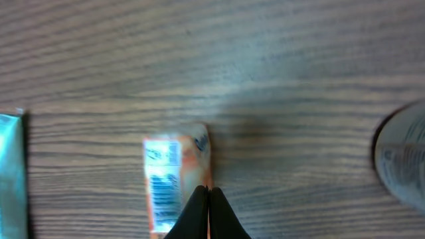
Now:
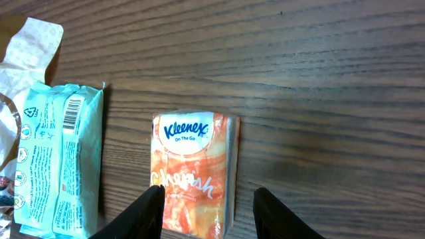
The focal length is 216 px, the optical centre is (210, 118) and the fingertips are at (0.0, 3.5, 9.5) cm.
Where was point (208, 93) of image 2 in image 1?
[132, 109]
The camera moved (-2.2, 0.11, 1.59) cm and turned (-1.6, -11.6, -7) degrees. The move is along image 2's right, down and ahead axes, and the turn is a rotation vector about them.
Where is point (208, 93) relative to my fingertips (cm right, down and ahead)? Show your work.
Same point in image 1: (132, 109)
Lens distortion: small
With the camera's turn undone = (132, 109) rotated by (1.6, 11.6, 7) degrees = (180, 97)
Shift in x = 180 − 208 = -28 px
Pixels from centre = 180 − 210 = -30 px
Depth = (focal length × move right − pixels from centre × move ahead) / shift = (216 × (-2.2) − (-30) × 1.59) / (-28) = (-475.2 − (-47.7)) / (-28) = -427.5 / (-28) = 15.3 cm
Right of the camera = (x − centre x) × depth / focal length = (208 − 210) × 15.3 / 216 = -0.1 cm
Down from the camera = (y − centre y) × depth / focal length = (93 − 118) × 15.3 / 216 = -1.8 cm
From the fingertips = (right, down, depth) − fingertips = (-0.1, -1.8, 15.3) − (0.0, 3.5, 9.5) = (-0.1, -5.3, 5.8) cm
Between the fingers? no
